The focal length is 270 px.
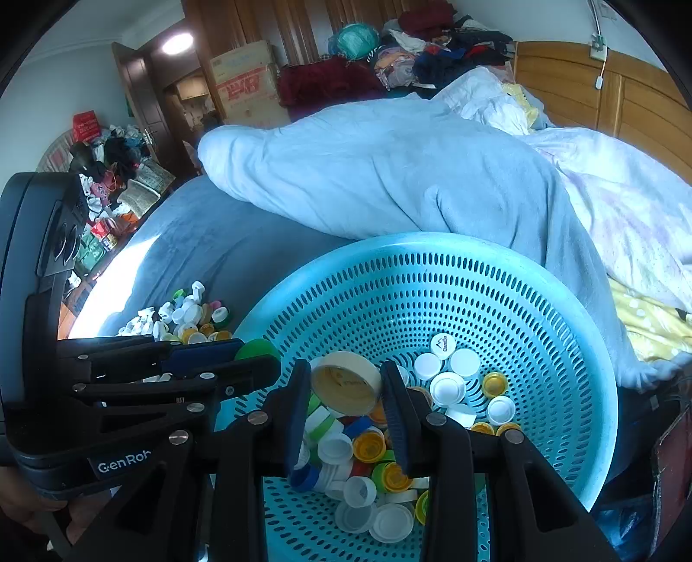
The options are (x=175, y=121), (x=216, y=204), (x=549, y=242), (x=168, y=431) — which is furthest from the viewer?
(x=175, y=121)

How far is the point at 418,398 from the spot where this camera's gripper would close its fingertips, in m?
0.048

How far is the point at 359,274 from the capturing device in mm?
307

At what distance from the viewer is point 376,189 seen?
1.703 feet

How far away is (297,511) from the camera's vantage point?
0.175 metres

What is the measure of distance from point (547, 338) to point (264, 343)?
26.4 centimetres

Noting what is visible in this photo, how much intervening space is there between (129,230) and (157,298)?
4.423 ft

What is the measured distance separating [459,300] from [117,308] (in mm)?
782

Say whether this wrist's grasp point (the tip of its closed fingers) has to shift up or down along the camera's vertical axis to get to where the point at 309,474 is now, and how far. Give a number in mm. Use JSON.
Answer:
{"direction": "down", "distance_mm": 123}

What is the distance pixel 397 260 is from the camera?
301 millimetres

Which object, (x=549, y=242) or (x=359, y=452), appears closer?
(x=359, y=452)

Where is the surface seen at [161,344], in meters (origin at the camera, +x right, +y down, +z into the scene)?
(-0.108, 0.027, 0.133)

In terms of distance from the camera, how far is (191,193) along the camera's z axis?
102.9cm

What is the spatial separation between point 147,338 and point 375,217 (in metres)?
0.422

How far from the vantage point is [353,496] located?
7.35 inches

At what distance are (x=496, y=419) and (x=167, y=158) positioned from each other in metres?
2.770

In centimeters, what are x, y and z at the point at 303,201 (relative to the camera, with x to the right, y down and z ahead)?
(-8.6, -22.8, 58.7)

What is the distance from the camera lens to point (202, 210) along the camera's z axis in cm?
82.6

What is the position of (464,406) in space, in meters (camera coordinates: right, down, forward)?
(0.128, 0.111, 0.238)

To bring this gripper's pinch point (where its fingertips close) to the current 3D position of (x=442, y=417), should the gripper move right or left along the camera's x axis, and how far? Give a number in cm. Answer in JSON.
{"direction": "right", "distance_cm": 3.2}

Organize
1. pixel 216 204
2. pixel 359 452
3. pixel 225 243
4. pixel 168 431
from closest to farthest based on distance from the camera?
pixel 168 431 < pixel 359 452 < pixel 225 243 < pixel 216 204

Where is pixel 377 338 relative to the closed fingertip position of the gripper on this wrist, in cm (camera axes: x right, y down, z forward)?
(4.5, 1.3, 20.1)

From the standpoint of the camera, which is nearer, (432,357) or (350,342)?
(432,357)

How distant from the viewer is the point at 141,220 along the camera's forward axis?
1.382 metres

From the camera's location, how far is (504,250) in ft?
0.795

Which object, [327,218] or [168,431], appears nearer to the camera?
[168,431]

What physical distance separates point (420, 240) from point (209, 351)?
24.2cm
